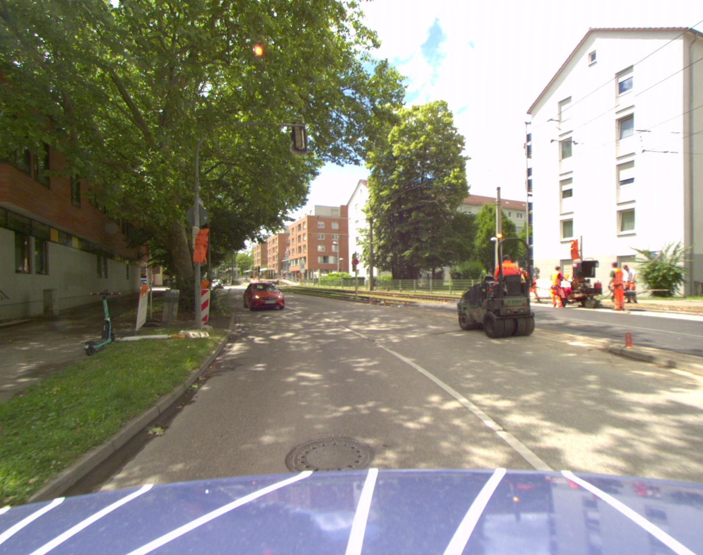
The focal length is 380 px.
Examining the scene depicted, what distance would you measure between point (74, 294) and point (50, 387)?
62.8 feet

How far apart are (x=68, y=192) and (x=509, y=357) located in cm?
2092

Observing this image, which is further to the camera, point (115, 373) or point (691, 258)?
point (691, 258)

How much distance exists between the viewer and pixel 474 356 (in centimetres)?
762

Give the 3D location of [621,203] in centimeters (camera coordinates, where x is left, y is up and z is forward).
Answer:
(-1633, 447, 2165)

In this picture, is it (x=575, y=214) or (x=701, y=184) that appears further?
(x=575, y=214)

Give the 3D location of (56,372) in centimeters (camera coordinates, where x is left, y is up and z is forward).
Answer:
(517, -168, 701)

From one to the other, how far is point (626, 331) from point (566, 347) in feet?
10.5

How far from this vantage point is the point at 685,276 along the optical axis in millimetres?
16539

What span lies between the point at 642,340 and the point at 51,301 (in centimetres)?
1990

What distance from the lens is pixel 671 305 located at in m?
15.5

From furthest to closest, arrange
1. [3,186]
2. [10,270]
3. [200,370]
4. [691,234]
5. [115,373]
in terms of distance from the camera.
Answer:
[691,234], [10,270], [3,186], [200,370], [115,373]

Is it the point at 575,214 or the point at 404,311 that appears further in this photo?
the point at 575,214

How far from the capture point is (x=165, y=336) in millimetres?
10301

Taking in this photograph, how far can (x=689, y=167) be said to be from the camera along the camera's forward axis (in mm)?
18543

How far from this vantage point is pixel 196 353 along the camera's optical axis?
319 inches

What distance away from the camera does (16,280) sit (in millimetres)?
14699

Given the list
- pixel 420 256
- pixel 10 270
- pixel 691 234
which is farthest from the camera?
pixel 420 256

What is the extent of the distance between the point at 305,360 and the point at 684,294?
69.2 feet

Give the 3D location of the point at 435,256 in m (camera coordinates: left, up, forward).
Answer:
(-7.97, 1.93, 34.57)

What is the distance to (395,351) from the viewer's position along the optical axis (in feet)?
27.9

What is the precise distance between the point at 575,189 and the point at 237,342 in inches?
945

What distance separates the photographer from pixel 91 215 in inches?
906
